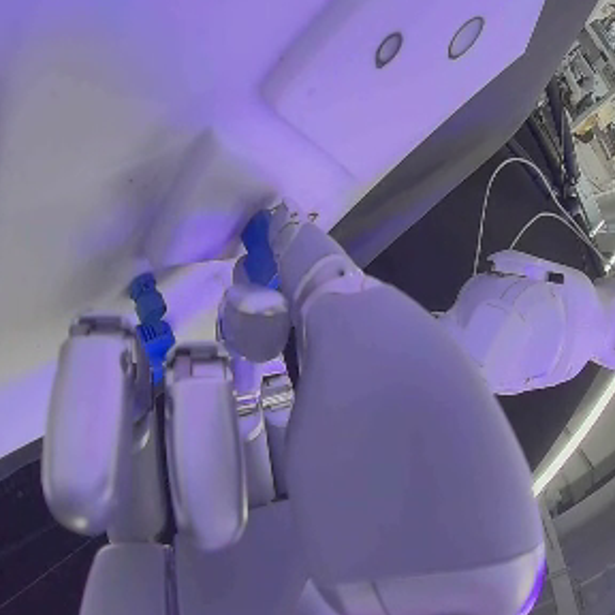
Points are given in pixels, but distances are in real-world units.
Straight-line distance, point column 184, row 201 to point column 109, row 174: three centimetres.
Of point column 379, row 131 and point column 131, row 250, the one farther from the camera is point column 379, row 131.
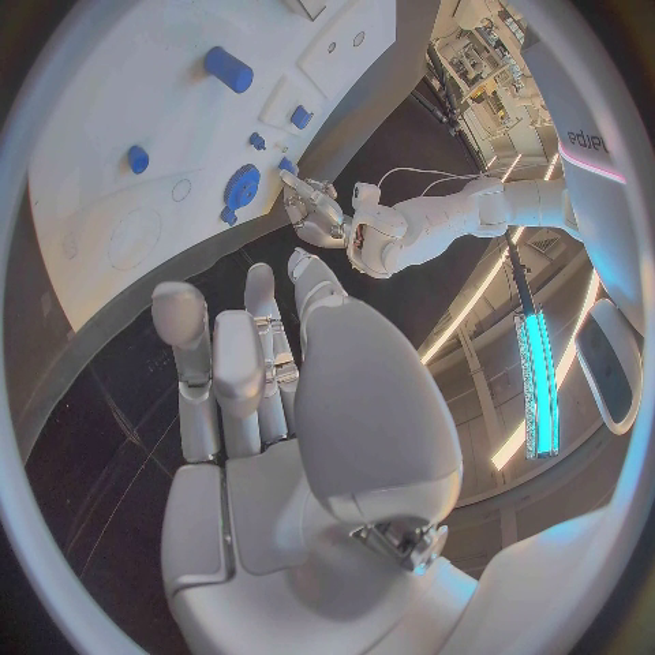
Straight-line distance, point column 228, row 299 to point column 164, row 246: sixty-two centimetres.
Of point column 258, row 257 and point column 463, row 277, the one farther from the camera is point column 463, row 277.
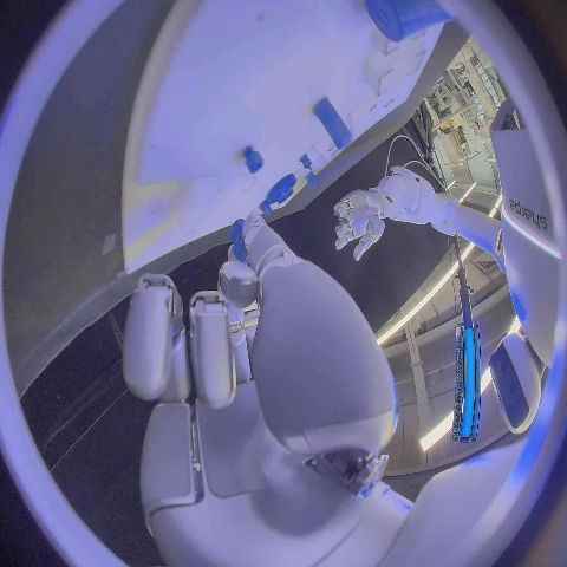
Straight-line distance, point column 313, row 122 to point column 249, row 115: eight centimetres.
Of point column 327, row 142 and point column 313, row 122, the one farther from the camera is point column 327, row 142.
